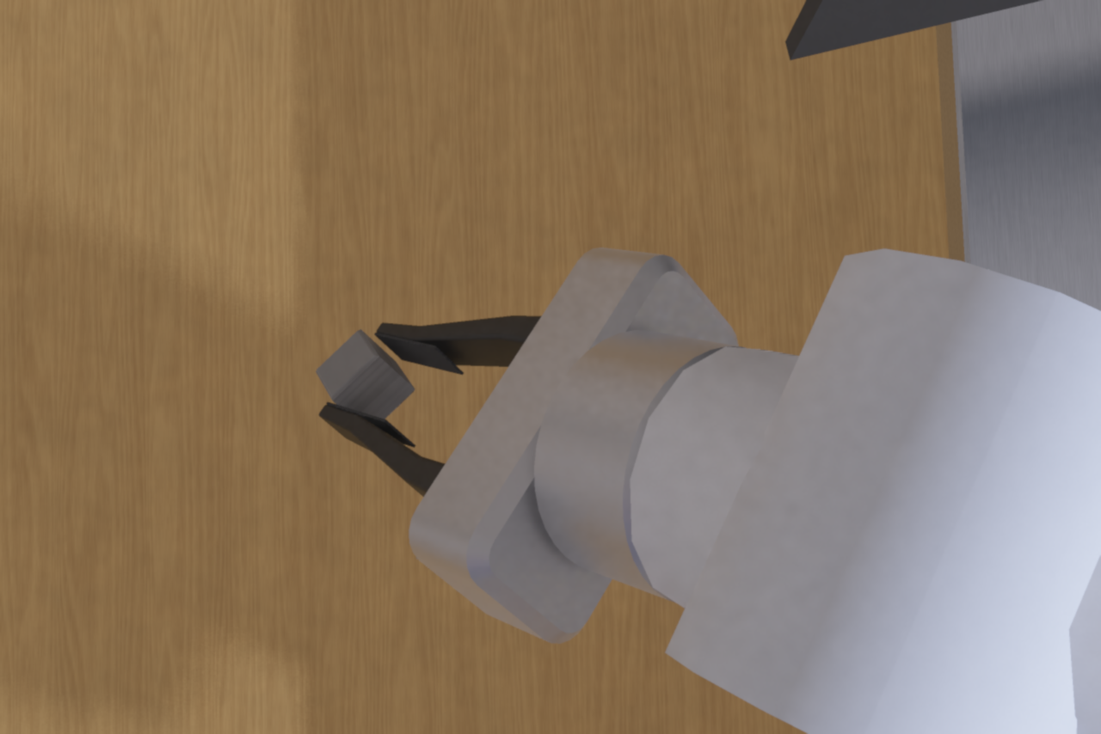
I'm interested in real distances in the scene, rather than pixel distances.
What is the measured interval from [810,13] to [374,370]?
0.207 metres

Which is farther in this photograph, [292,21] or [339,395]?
[292,21]

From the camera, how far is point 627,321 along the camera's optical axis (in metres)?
0.418

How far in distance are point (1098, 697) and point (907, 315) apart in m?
0.090

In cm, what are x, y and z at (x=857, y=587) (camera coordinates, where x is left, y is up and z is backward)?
(-6.5, -4.6, -29.6)

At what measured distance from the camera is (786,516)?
313 millimetres

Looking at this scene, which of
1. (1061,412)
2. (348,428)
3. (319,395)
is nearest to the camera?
(1061,412)

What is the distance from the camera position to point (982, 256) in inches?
25.23

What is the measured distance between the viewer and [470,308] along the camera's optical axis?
1.329 meters

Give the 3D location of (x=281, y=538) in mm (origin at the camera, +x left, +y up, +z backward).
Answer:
(250, -160, -1307)

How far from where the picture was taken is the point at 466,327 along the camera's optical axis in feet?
1.622

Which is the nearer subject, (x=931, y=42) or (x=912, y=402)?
(x=912, y=402)

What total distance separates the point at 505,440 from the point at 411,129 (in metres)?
0.974

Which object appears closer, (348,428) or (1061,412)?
(1061,412)

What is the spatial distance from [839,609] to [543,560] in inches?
5.09

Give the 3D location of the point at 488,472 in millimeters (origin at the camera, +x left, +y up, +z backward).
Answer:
(18, -31, -408)

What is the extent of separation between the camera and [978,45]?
0.651 meters

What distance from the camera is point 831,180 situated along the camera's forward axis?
134.2cm

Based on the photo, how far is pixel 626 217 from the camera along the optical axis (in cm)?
133.8

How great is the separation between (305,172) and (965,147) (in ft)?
2.689

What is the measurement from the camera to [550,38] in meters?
1.355

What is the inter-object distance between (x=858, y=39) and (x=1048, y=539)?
31.4 centimetres

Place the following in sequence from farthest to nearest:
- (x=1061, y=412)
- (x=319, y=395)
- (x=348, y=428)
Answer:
1. (x=319, y=395)
2. (x=348, y=428)
3. (x=1061, y=412)
